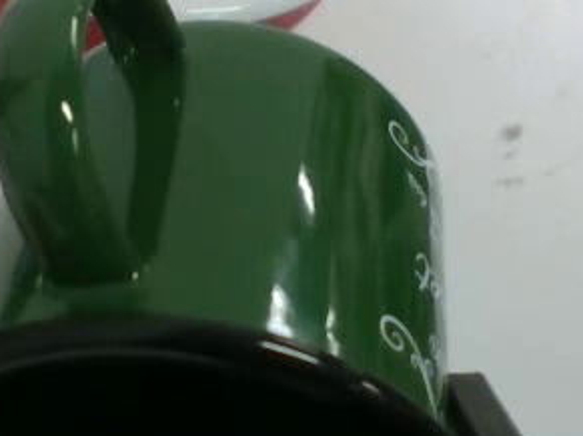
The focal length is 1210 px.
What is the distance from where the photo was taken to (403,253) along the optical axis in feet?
0.580

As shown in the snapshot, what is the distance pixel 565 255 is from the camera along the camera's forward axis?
0.385 metres

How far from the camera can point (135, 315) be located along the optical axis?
0.137 meters

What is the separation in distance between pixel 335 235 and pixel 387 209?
0.018m

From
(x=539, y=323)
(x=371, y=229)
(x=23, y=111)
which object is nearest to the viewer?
(x=23, y=111)

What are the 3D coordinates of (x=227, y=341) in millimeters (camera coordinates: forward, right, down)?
(137, -7, 14)

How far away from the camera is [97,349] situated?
13.5 cm

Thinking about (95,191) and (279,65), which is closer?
(95,191)

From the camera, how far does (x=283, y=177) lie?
16.7cm

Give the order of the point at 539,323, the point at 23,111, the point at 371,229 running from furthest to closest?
1. the point at 539,323
2. the point at 371,229
3. the point at 23,111

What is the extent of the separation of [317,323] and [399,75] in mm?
269

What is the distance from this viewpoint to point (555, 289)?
1.242ft

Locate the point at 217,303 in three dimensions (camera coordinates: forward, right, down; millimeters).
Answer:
(142, -9, 10)

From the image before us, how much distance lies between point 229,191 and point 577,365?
9.10 inches

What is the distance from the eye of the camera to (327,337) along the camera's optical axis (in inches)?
5.81

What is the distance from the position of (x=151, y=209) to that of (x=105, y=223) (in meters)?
0.017

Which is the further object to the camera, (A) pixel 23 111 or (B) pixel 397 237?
(B) pixel 397 237

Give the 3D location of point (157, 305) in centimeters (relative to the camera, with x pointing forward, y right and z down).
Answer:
(13.9, -1.6, 1.0)

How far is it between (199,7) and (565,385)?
6.16 inches

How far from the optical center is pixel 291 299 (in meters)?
0.148

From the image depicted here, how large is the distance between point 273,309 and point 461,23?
0.972ft

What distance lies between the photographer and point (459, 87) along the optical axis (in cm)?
41.1

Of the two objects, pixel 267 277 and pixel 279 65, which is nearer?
pixel 267 277
